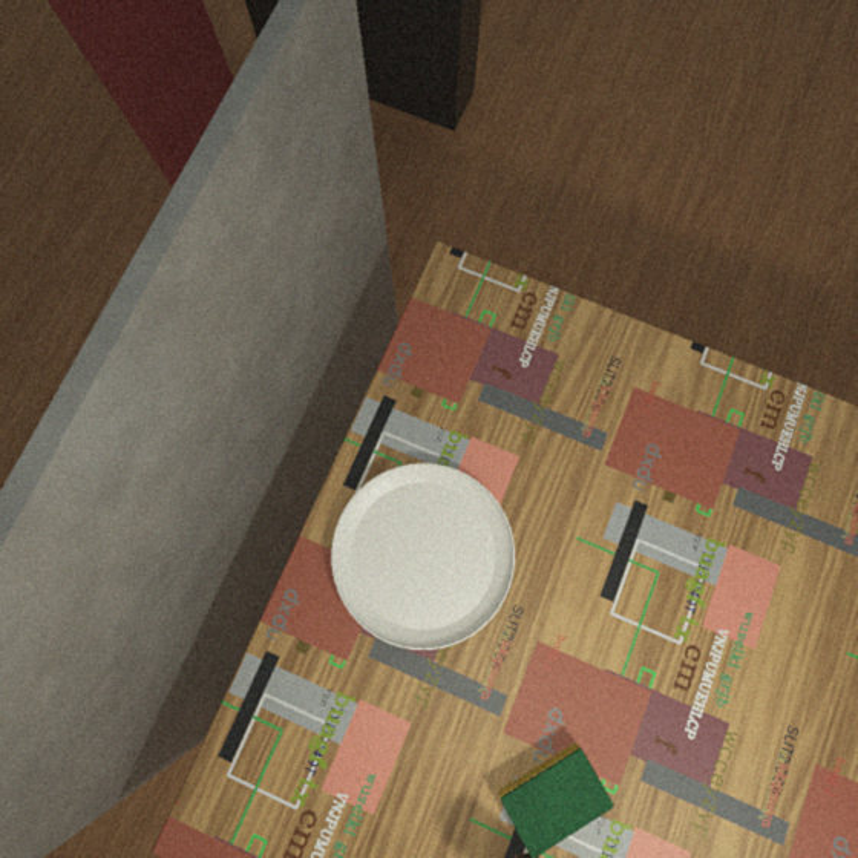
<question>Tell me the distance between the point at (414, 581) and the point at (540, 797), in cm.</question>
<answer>About 29.1 cm</answer>
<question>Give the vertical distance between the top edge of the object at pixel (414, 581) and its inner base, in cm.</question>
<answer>About 1.6 cm</answer>
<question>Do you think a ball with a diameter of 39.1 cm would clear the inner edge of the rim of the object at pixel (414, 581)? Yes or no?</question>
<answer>No</answer>
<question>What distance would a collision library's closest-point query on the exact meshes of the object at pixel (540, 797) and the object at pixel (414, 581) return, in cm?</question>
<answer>About 17.4 cm</answer>
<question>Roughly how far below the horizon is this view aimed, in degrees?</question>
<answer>About 78°</answer>
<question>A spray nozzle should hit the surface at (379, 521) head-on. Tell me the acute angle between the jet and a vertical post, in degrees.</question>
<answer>About 0°</answer>
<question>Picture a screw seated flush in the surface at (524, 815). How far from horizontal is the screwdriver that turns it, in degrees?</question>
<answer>About 90°</answer>
